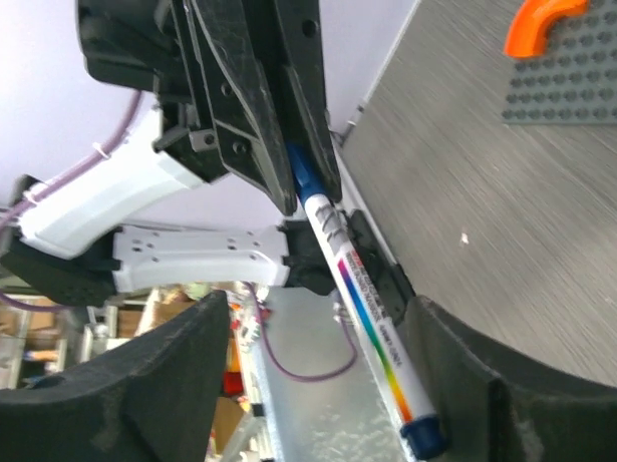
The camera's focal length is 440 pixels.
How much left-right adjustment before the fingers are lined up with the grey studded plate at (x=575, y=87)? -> 224 mm to the right
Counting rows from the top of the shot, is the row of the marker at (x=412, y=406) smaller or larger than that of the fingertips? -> Larger
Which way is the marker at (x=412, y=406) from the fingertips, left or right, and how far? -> 24 mm to the right
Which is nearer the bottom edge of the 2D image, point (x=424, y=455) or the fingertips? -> Point (x=424, y=455)
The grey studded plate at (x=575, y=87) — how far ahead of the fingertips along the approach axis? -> Around 269 mm
